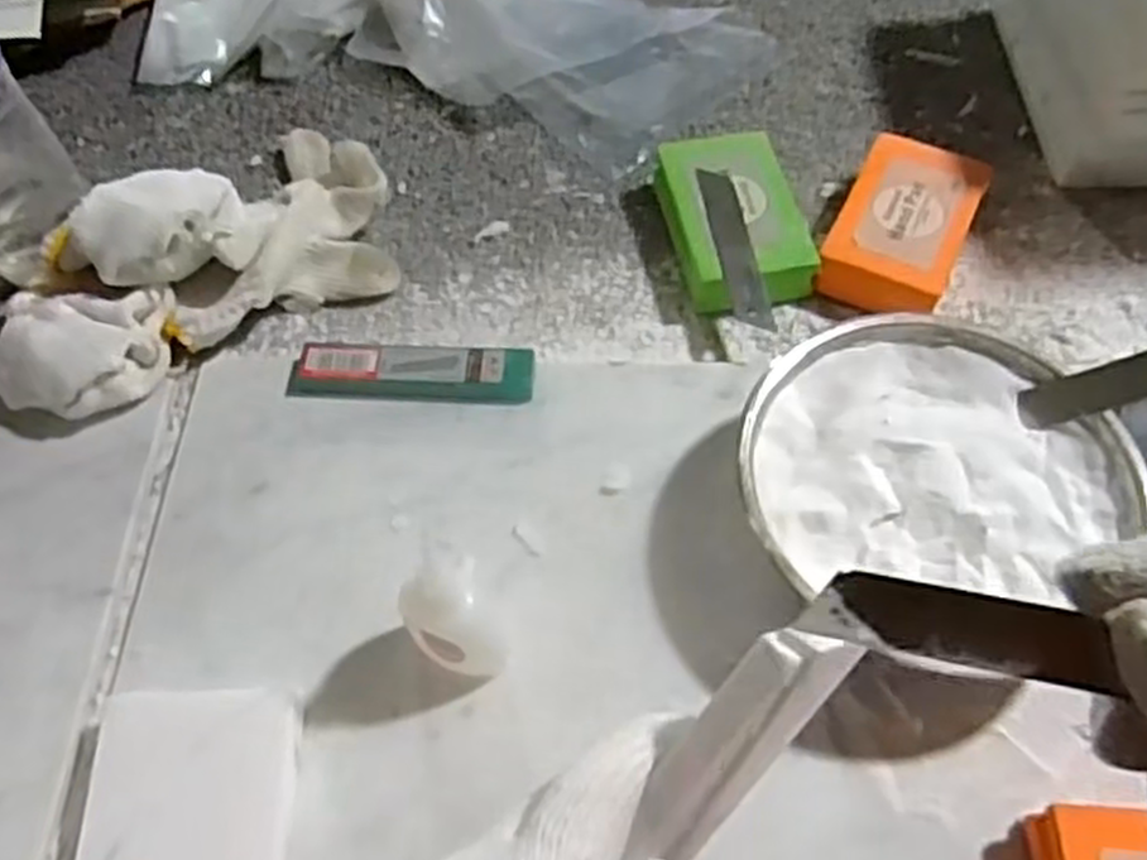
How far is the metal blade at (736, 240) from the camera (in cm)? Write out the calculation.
Edge pixels: (714, 171), (757, 327)
Physical span ≈ 8.0 cm
Span in the image = √((757 − 714)² + (327 − 171)²) = 162 px
Focal length ≈ 1000 px
Depth = focal length × physical span / span in the image = 1000 × 8.0 / 162 = 49.4 cm
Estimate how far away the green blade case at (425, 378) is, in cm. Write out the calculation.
Edge pixels: (291, 370), (533, 376)
Physical span ≈ 11.7 cm
Span in the image = √((533 − 291)² + (376 − 370)²) = 242 px
Depth = focal length × physical span / span in the image = 1000 × 11.7 / 242 = 48.3 cm
